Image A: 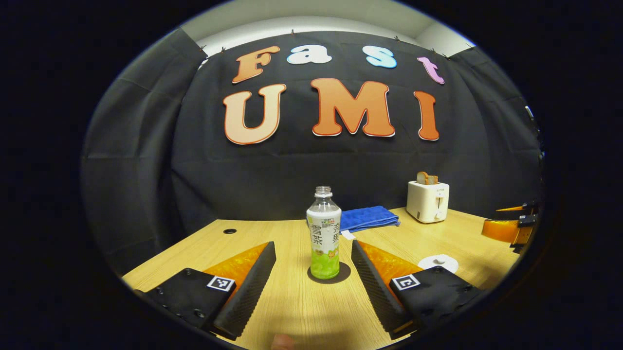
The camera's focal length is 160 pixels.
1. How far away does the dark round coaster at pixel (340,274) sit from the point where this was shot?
10 inches
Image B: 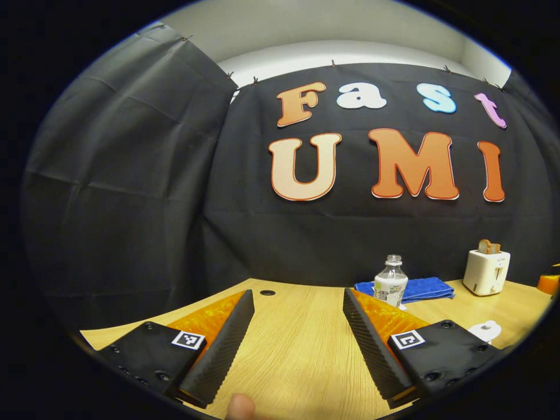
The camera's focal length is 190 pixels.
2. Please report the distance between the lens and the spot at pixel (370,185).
24 inches
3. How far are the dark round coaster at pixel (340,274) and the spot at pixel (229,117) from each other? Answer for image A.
30 inches
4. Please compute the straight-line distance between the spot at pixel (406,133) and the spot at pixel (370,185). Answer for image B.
12 inches
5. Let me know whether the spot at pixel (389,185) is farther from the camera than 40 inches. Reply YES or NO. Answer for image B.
NO
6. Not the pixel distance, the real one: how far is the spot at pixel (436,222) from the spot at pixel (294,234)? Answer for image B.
22 inches
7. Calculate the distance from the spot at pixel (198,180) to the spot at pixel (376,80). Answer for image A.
41 inches
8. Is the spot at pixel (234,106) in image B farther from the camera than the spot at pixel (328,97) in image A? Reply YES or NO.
YES
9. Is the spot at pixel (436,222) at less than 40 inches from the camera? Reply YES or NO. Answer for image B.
YES
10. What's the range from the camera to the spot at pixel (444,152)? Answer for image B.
19 inches
